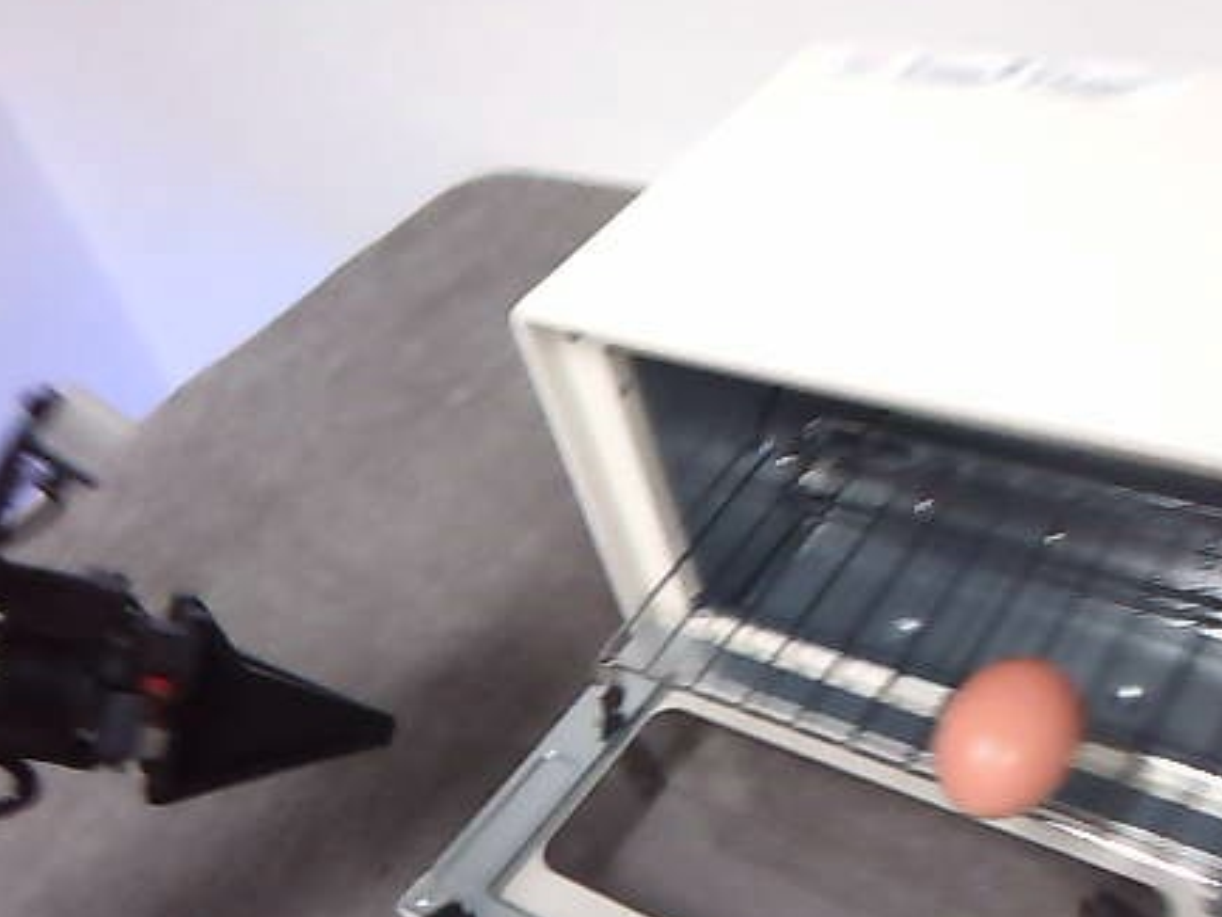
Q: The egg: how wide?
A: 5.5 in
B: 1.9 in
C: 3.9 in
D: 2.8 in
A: B
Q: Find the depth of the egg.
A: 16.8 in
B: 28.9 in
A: A
